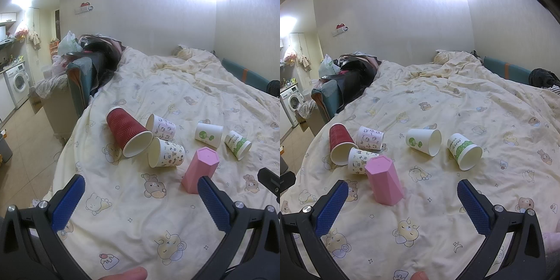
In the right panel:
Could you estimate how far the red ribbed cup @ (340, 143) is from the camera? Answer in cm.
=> Somewhere near 30.2 centimeters.
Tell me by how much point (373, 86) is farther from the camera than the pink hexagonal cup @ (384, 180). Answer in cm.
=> Looks like 64.0 centimeters.
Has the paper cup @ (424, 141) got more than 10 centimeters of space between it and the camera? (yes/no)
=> Yes
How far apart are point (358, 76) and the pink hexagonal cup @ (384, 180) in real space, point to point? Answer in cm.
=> About 103.5 centimeters apart.
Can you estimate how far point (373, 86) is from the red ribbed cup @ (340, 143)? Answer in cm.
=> About 69.4 centimeters, straight-line.
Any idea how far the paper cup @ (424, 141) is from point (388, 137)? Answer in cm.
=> Close to 15.8 centimeters.
